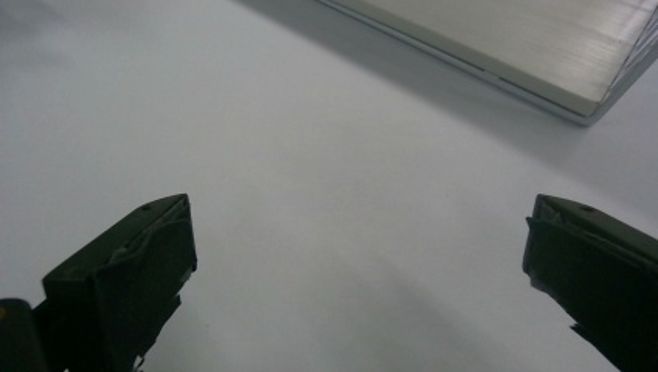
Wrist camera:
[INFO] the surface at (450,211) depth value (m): 0.156
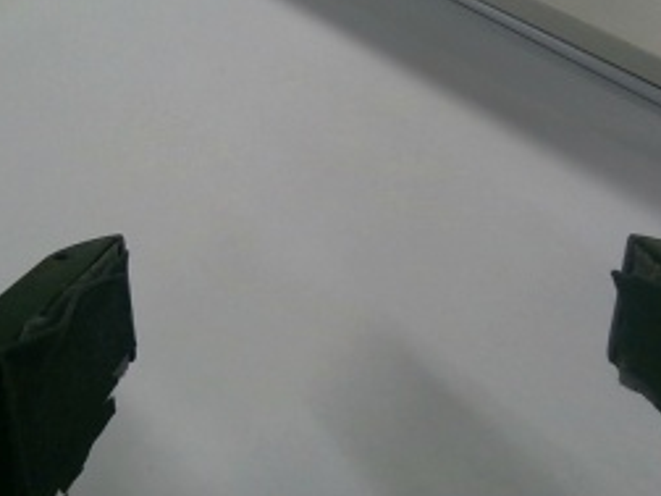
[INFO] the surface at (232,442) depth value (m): 0.139
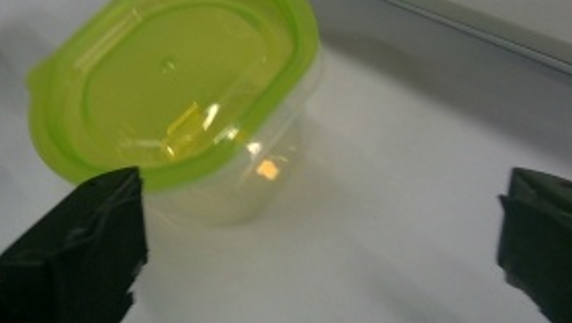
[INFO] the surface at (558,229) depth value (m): 0.075
